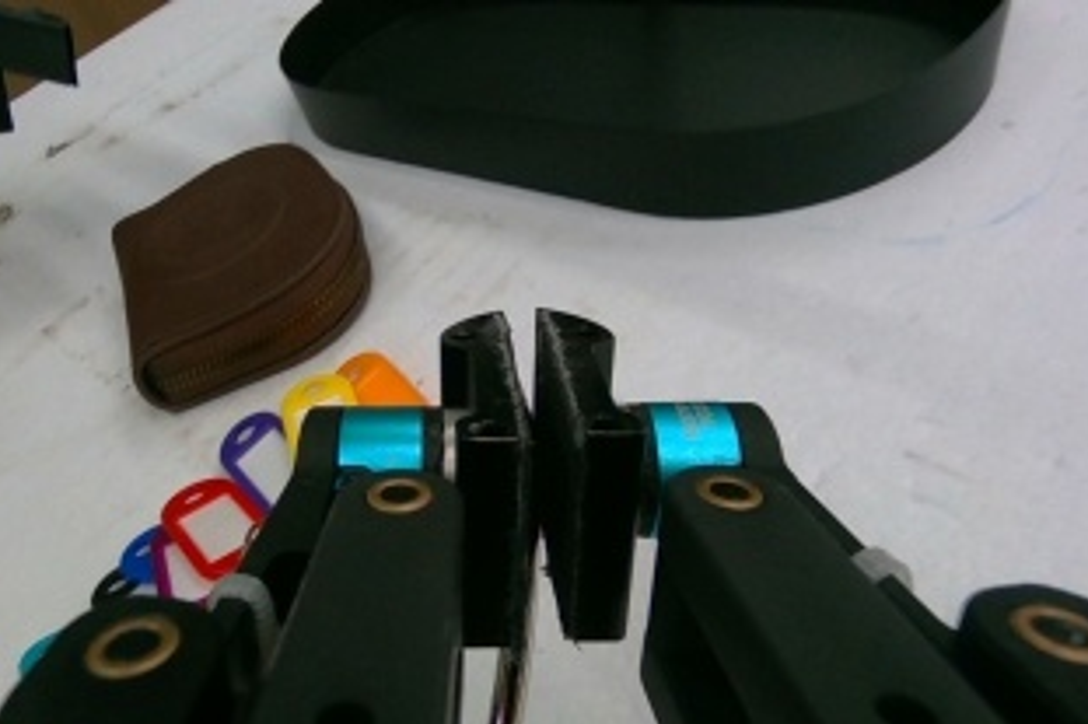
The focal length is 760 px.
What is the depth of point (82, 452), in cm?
25.1
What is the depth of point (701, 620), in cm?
6.7
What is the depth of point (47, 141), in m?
0.46
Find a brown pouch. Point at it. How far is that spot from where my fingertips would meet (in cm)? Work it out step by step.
Where the fingertips would meet: at (517, 463), depth ≈ 11.2 cm
Brown pouch: at (243, 264), depth ≈ 24.4 cm
Ahead = object depth − fingertip depth = 24.4 − 11.2 = 13.2 cm
Right of the fingertips ≈ -7.8 cm
Down from the fingertips ≈ -5.6 cm
Total distance = √(ahead² + right² + down²) = √(13.2² + (-7.8)² + (-5.6)²) = 16.3 cm
